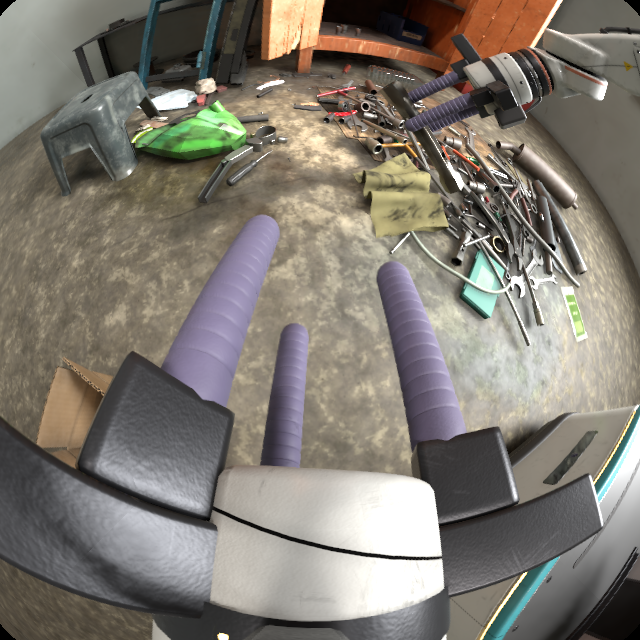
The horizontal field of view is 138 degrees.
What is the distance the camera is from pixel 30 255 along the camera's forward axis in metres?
0.356

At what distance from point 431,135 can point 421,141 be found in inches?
0.64

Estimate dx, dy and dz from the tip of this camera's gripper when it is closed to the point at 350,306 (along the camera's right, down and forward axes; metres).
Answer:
(0.050, 0.001, 0.279)

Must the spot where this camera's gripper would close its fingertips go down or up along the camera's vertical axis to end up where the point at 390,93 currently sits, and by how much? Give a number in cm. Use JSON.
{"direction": "up", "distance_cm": 24.7}

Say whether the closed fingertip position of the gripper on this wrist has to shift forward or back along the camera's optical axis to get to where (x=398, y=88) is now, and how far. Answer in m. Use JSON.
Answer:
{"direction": "forward", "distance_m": 0.082}

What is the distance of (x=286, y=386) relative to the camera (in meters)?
0.121

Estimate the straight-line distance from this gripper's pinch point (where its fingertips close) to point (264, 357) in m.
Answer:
0.261

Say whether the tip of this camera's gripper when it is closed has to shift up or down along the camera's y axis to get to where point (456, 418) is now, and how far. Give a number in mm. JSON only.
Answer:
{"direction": "down", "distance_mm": 49}

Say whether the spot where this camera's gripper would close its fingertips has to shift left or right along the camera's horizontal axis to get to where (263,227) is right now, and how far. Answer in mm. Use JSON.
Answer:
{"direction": "left", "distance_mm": 21}

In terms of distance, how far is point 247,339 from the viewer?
38.1 cm

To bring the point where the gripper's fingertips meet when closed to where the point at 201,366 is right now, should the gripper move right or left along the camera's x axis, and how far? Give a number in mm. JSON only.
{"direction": "left", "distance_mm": 22}

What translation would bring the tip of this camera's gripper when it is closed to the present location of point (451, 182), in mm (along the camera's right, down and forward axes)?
(185, -169, 166)

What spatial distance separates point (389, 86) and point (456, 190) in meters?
0.171

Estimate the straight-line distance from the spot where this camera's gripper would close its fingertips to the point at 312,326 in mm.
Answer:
263

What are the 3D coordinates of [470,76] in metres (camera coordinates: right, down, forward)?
(0.165, -0.267, 0.169)

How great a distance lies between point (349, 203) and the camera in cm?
48.5

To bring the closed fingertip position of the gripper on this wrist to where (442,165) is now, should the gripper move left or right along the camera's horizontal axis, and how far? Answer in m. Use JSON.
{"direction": "right", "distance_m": 0.167}

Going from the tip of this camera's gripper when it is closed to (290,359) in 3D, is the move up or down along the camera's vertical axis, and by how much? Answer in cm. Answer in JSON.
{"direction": "down", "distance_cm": 4.2}

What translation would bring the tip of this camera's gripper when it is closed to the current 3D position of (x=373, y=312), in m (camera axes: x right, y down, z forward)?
(0.087, 0.010, 0.281)
